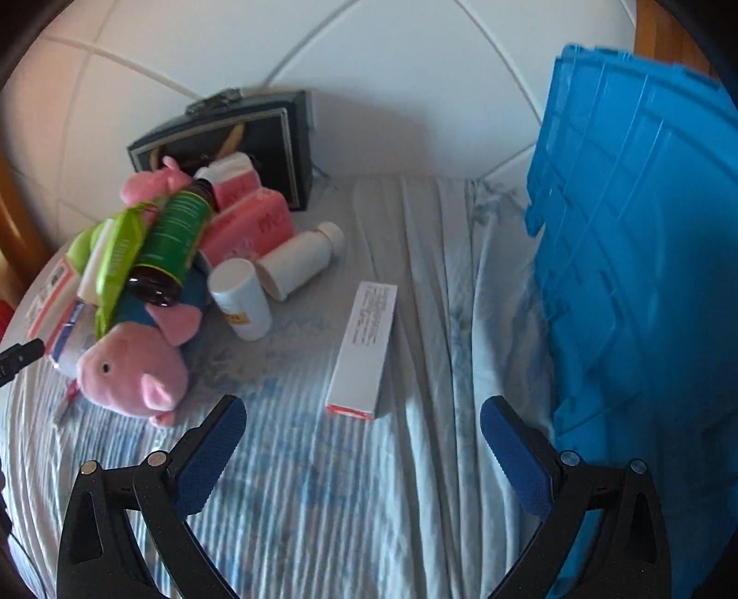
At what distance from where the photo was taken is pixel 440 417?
0.23 metres

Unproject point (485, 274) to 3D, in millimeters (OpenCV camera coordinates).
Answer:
(149, -48, 324)

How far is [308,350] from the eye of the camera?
0.893 ft

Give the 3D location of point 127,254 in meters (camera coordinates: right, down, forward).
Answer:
(-0.182, -0.046, 0.161)

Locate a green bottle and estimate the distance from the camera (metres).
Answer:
(178, 237), 0.205 metres

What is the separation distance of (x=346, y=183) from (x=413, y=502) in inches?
18.94

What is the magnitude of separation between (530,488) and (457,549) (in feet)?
0.54

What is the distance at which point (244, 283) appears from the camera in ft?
0.76

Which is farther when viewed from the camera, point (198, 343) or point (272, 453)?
point (198, 343)

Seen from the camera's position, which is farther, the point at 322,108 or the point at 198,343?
the point at 322,108

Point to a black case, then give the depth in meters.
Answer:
(240, 138), 0.305 meters

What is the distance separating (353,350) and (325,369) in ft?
0.11

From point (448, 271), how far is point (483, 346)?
0.11 m

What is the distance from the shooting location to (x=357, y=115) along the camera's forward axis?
0.40 metres

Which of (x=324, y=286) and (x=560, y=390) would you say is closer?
(x=560, y=390)

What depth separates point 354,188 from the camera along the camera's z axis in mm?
459

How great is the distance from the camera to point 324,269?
33.7cm

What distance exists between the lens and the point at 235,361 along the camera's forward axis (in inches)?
10.43

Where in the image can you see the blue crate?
[646, 258]

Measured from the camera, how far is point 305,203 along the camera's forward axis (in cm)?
41.1
